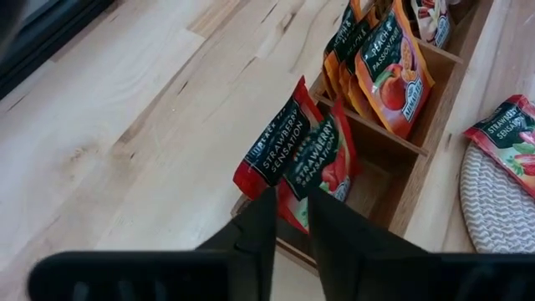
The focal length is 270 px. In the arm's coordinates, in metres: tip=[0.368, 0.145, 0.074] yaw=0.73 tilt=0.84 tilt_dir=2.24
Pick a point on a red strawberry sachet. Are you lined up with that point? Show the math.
Red strawberry sachet: at (322, 163)
Spot straight below the gripper: (289, 211)
Error right in the picture ≈ 0.017 m
Error up in the picture ≈ 0.024 m
Picture right, in the arm's axes = (cos(yaw), sin(yaw)) = (cos(0.73), sin(0.73)) = (0.745, 0.667)
Picture up, in the arm's axes = (-sin(yaw), cos(yaw)) = (-0.667, 0.745)
Move = error right · picture right + error up · picture up = 0.017 · (0.745, 0.667) + 0.024 · (-0.667, 0.745) = (-0.003, 0.029) m
Goal = tip + move = (0.368, 0.145) + (-0.003, 0.029) = (0.365, 0.174) m
Distance to move = √((-0.003)² + 0.029²) = 0.029 m
Lined up (within 0.02 m)? 0.029 ≥ 0.02, so no
